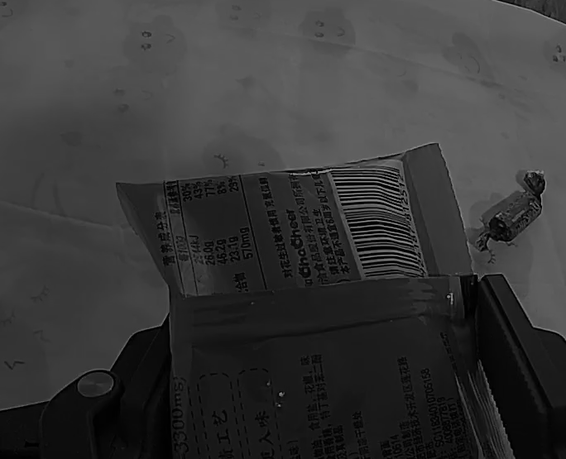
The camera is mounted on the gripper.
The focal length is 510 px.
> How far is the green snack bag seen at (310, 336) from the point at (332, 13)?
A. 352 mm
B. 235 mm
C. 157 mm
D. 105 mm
A.
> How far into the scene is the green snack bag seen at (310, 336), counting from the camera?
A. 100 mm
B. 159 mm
A.
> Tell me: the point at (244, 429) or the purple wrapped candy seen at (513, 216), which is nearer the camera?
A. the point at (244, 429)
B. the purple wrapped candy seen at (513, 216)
A.
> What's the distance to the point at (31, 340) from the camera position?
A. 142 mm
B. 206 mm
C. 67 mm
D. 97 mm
B.
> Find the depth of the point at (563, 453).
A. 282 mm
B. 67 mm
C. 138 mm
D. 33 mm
B.
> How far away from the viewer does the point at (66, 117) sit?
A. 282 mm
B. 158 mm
A.
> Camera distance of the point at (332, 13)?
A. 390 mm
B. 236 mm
A.
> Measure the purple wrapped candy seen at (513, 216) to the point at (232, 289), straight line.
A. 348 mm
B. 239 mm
B.
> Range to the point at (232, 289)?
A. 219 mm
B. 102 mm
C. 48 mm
B.
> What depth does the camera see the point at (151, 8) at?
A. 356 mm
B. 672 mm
A.
